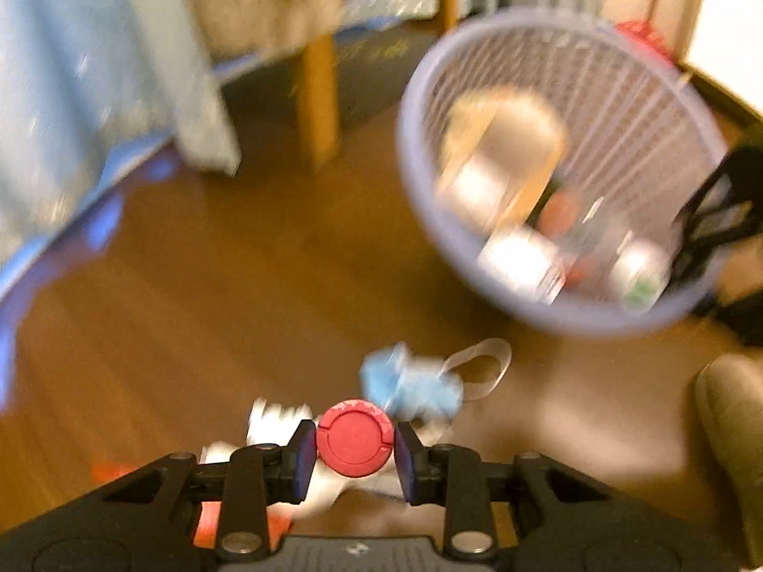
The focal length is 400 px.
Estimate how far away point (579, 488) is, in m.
0.076
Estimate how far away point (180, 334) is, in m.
0.386
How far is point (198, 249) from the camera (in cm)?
44.4
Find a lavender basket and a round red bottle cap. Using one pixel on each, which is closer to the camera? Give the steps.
Lavender basket: pixel (562, 316), depth ≈ 19.8 cm
Round red bottle cap: pixel (354, 440), depth ≈ 15.1 cm
Compare the depths: 15.1 < 19.8
Closer to the camera: round red bottle cap
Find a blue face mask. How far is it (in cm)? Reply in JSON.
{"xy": [410, 384], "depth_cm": 31.5}
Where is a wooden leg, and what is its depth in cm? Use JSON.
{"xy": [317, 100], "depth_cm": 41.4}
